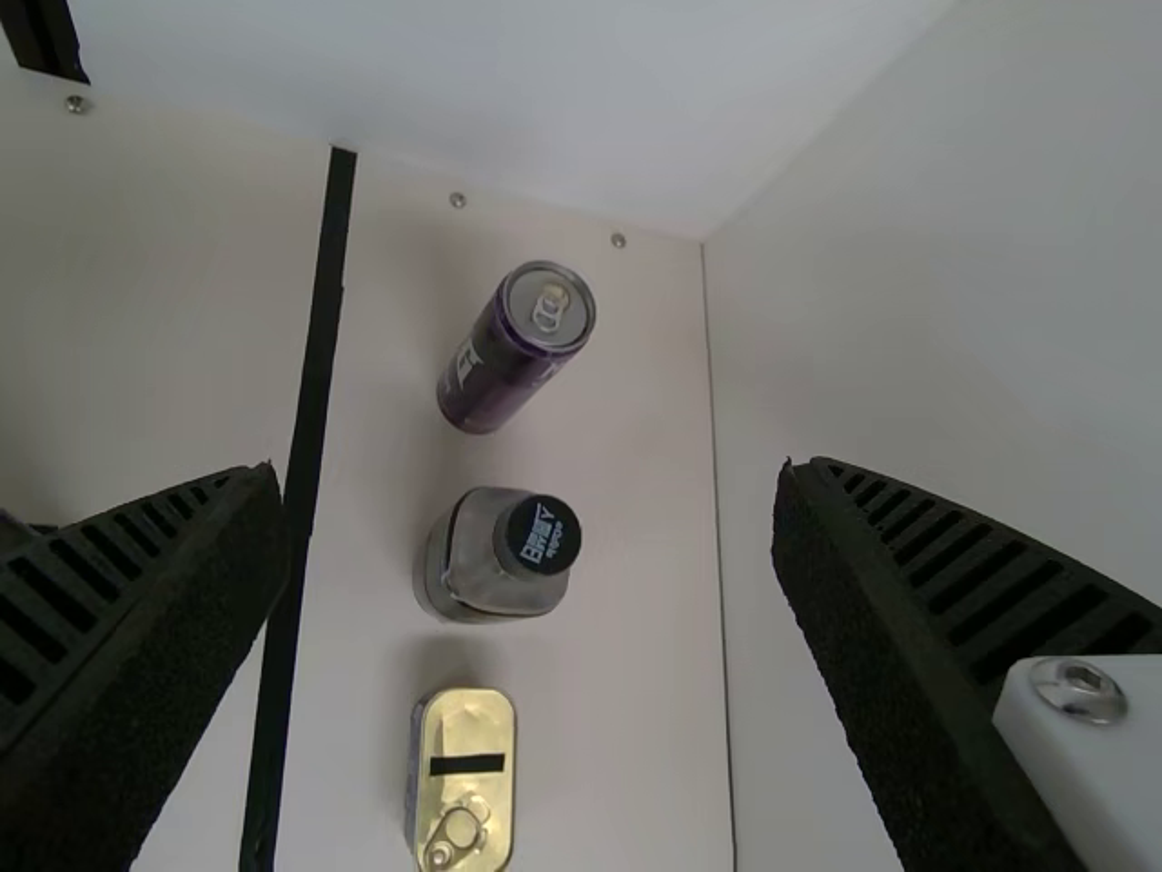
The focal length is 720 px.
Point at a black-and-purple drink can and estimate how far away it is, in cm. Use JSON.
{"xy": [538, 318], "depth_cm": 38.5}
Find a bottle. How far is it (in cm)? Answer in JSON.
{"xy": [498, 554], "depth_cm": 33.5}
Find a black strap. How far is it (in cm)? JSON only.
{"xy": [267, 758], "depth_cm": 40.2}
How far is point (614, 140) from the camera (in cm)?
53.2
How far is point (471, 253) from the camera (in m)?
0.55
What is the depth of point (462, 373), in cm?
45.0
